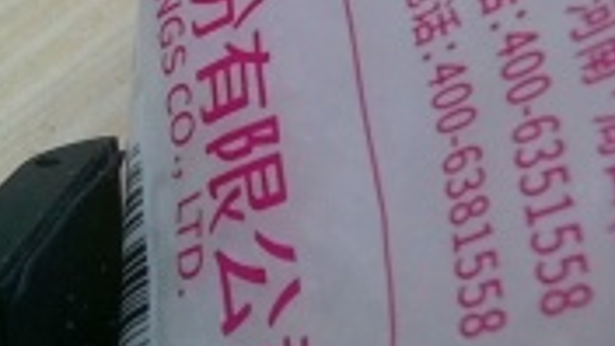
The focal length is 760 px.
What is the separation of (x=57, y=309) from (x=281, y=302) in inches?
1.01

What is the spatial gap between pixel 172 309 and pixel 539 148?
39 millimetres

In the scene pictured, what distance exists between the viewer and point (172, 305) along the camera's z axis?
7.4cm

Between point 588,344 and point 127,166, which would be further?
point 127,166

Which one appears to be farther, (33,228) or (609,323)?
(33,228)

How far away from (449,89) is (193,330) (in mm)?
32

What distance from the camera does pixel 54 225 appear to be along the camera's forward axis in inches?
3.08

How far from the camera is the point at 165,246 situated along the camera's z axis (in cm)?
7.6

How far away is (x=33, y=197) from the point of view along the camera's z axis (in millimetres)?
81

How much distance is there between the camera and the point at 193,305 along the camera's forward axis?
72 millimetres

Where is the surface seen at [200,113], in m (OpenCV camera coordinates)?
(-0.010, -0.006, 0.075)

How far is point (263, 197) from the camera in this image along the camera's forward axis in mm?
68

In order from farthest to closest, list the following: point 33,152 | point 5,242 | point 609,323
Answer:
1. point 33,152
2. point 5,242
3. point 609,323

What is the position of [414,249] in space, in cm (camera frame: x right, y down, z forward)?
(0.8, 0.6, 5.8)

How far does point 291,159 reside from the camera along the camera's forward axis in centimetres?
6.7

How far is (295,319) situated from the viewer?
64 millimetres

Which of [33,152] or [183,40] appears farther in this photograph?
[33,152]

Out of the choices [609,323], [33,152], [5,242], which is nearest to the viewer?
[609,323]

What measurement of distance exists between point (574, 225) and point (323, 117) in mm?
24

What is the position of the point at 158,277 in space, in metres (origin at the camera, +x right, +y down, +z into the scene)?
(-0.015, 0.011, 0.077)

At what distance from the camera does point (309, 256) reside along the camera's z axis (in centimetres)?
6.4
